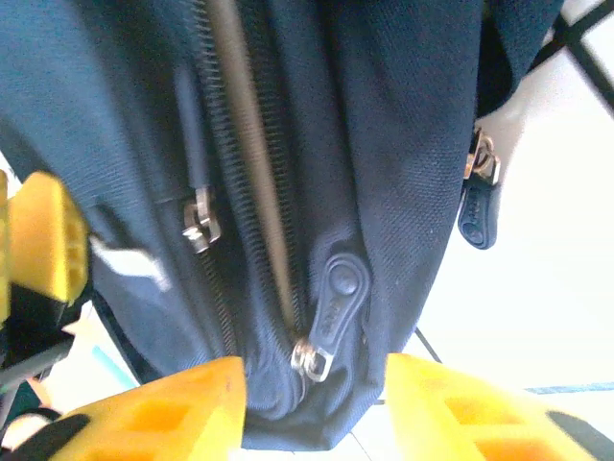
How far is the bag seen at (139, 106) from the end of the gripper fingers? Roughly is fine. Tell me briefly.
The straight-line distance between the gripper tips and the bag seen at (139, 106) is 0.08 m.
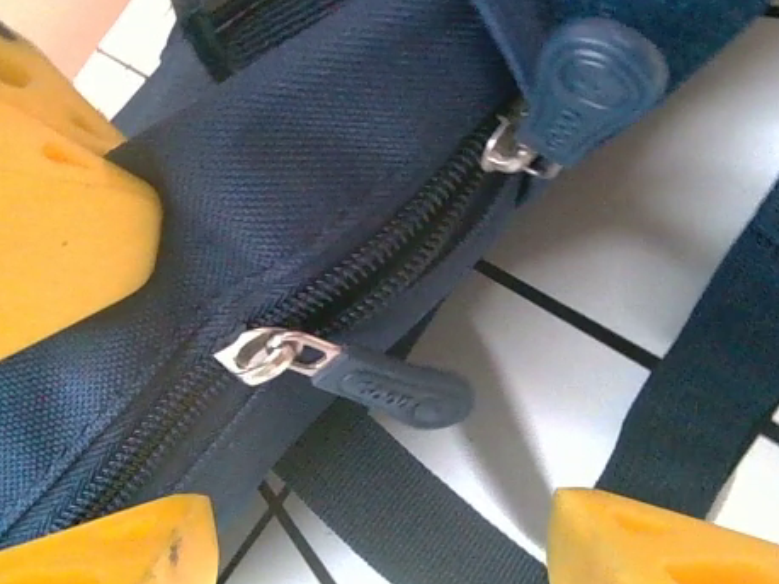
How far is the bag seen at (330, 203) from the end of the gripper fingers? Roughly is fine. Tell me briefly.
The straight-line distance between the gripper tips and the bag seen at (330, 203) is 0.05 m.
